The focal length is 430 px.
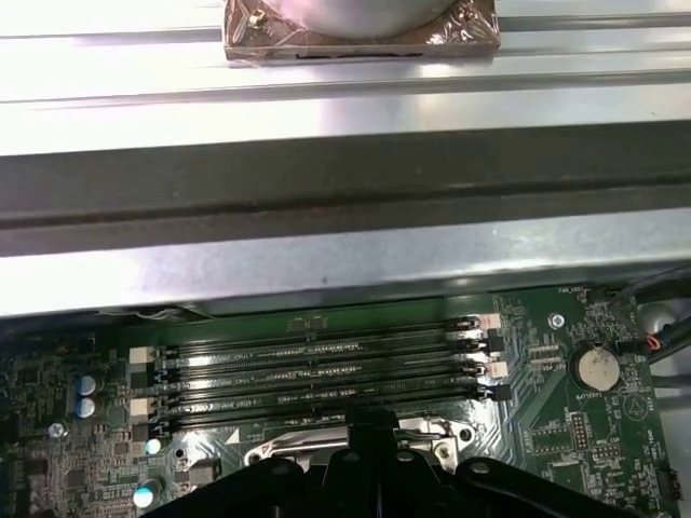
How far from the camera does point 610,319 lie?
0.211 meters

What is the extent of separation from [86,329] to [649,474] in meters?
0.269

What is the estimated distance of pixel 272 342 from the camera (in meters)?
0.196

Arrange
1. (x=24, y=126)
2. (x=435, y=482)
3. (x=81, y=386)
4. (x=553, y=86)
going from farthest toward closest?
(x=553, y=86)
(x=24, y=126)
(x=81, y=386)
(x=435, y=482)

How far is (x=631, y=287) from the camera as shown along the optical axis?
0.210 m

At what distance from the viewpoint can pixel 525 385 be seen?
0.202 m

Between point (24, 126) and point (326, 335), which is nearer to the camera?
point (326, 335)

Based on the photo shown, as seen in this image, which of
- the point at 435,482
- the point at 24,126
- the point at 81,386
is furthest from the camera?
the point at 24,126

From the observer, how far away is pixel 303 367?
19.4 centimetres

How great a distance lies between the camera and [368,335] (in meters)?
0.199

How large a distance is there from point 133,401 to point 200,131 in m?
0.144

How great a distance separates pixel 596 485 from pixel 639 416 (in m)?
0.039

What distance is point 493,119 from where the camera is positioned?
25.1cm

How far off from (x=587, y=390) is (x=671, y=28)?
0.240m

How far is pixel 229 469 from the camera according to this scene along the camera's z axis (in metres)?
0.186

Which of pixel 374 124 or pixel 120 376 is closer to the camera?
pixel 120 376

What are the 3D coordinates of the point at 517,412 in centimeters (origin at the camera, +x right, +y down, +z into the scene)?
(8.2, 6.9, 20.0)

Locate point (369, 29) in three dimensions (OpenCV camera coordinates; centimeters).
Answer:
(1.5, -13.2, 23.8)

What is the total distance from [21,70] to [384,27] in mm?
201

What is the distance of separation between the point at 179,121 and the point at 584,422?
258 mm

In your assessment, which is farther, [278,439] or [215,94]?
[215,94]

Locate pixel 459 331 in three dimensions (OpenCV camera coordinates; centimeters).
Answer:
(5.4, 3.1, 20.0)

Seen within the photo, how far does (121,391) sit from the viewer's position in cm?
18.8
